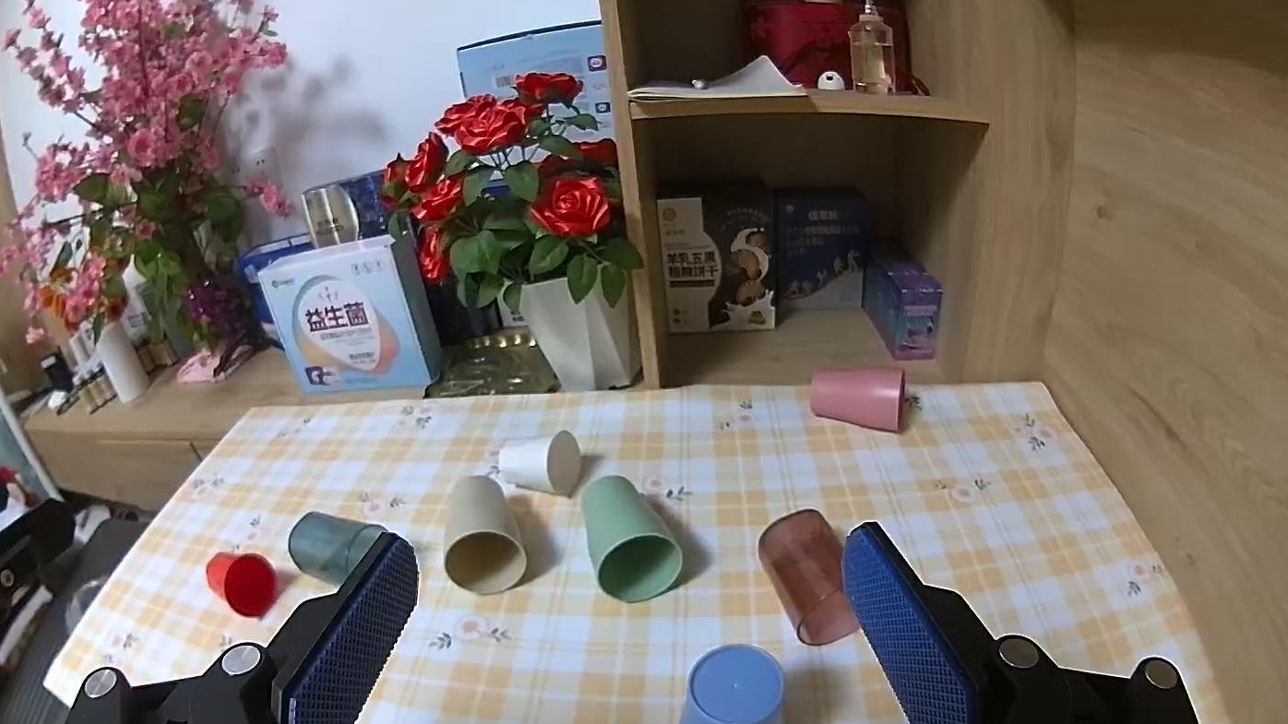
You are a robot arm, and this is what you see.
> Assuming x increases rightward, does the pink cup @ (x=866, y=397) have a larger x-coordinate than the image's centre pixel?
Yes
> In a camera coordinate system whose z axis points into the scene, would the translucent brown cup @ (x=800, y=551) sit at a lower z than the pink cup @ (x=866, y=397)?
Yes
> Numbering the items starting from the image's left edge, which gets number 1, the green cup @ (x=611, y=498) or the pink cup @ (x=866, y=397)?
The green cup
